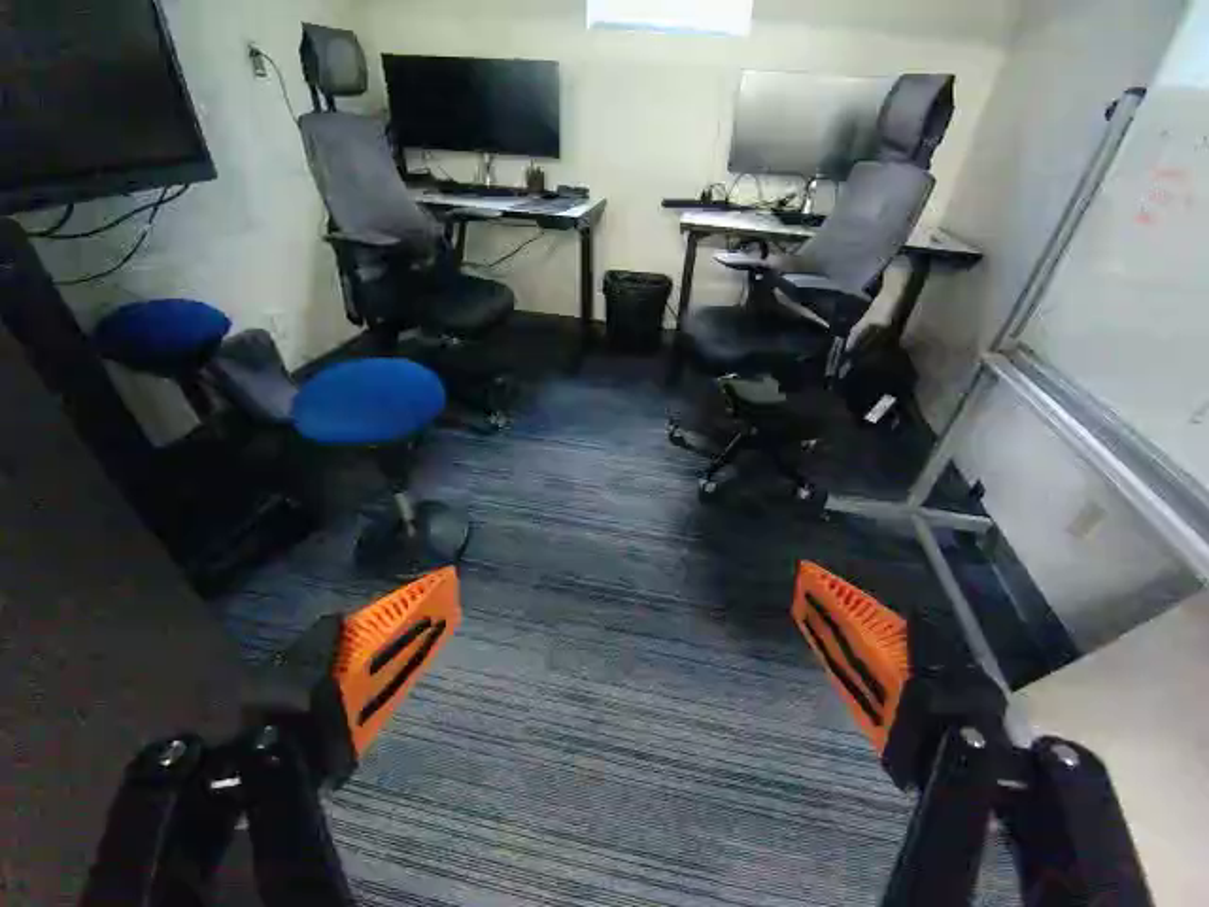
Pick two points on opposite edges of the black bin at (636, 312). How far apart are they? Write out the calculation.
Real size ~ 30.0 cm
Edge pixels: (607, 310), (662, 314)
Size in pixels = sqrt((662 - 607)**2 + (314 - 310)**2) = 55 px
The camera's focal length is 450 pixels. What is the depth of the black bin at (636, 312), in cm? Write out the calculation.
Depth = focal length * real size / size in pixels = 450 * 30.0 / 55 = 245.5 cm
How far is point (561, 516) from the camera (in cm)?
152.9
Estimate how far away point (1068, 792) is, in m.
0.089
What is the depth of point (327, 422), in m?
0.961
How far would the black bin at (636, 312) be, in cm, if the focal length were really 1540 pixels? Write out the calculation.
Depth = focal length * real size / size in pixels = 1540 * 30.0 / 55 = 840.0 cm
